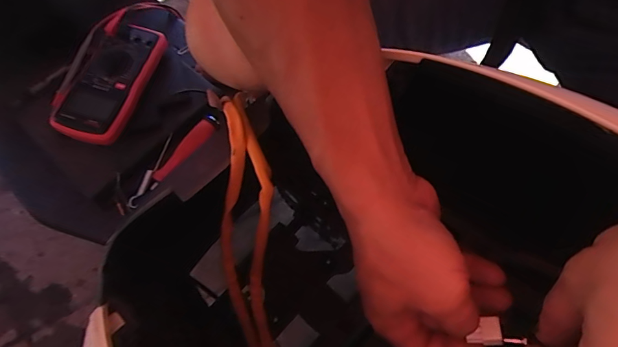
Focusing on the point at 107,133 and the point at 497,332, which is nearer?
the point at 497,332

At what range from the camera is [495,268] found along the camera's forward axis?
27.4 cm

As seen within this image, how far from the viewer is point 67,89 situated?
54.0 cm

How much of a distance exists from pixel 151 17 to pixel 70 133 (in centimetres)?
22.8

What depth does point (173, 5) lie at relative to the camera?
942mm

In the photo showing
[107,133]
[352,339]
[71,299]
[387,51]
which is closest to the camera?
[387,51]

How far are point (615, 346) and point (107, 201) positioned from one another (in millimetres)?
530

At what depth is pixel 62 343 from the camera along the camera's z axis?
72.4 cm

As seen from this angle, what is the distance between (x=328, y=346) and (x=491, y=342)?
32.6 cm

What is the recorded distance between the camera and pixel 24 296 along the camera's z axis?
0.751 meters

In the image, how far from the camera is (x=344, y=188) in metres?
0.228

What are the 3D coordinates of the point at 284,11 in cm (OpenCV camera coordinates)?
(-1.3, -8.2, 21.5)

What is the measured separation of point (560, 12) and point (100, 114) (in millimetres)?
504

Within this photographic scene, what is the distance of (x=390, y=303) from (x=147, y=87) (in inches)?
18.15

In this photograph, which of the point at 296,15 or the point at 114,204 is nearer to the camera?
the point at 296,15

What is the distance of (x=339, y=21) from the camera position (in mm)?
221

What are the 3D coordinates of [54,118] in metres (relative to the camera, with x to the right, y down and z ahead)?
(-0.307, -0.067, 0.512)

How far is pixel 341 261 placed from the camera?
567 mm

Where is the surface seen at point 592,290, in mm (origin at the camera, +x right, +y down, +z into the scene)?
(120, 50, 180)

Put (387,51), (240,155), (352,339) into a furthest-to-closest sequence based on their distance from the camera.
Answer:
(352,339) > (240,155) > (387,51)

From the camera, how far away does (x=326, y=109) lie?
222 mm

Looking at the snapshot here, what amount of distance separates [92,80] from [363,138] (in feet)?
1.458

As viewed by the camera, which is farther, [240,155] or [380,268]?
[240,155]
